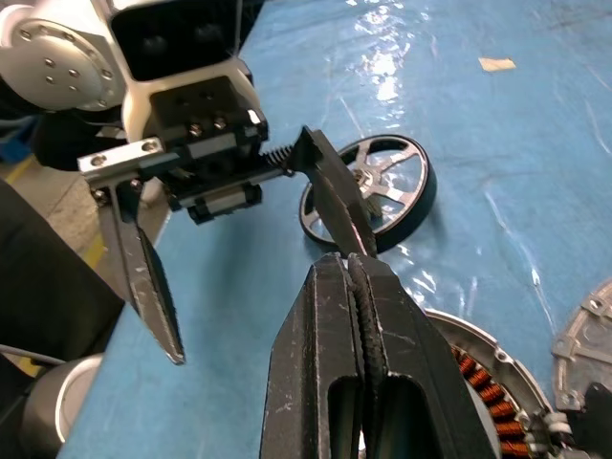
### The surface at (557, 288) — depth? I need it in meters. Just the number.
0.175

### How far is the surface at (467, 108) from me, looking through this camera? I need it in meters. Just the number.
0.288

### How far back from the lens is the surface at (548, 204)? I need it in meters. Just the number.
0.210

### Need to know the nearer one: the surface at (471, 111) or the surface at (511, 229).
surface at (511, 229)

### Please tell me the depth of the surface at (28, 87) as seen from the camera. I need it in meters. Just the number.
0.212

